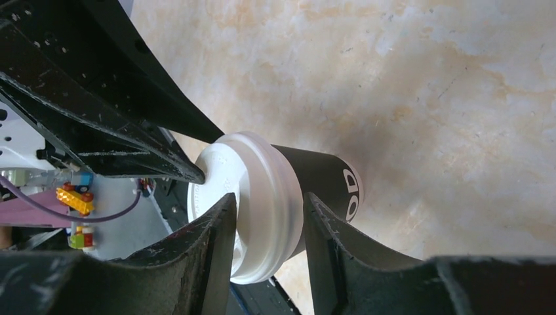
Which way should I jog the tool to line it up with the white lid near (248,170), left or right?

It's left for the white lid near (248,170).

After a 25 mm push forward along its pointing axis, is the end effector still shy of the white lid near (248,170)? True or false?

False.

